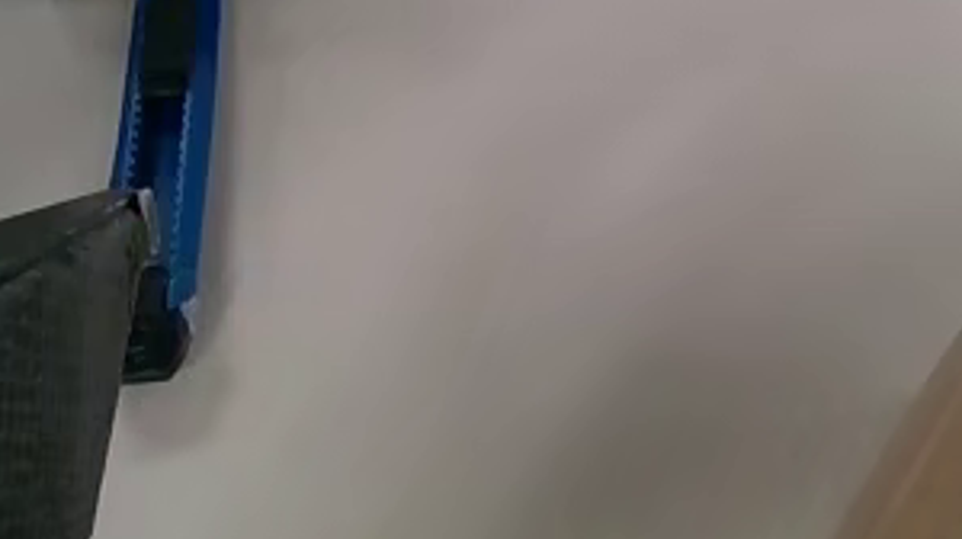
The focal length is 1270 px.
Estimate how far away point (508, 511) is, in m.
0.182
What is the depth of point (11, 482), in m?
0.073
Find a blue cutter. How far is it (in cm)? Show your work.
Pixel: (181, 4)
Edge pixels: (125, 90), (218, 97)
Apparent size = √((218 - 125)² + (97 - 90)²) = 93 px
Actual size ≈ 1.6 cm
Distance = focal length · actual size / apparent size = 1270 · 1.6 / 93 = 21.8 cm
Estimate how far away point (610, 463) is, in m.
0.187
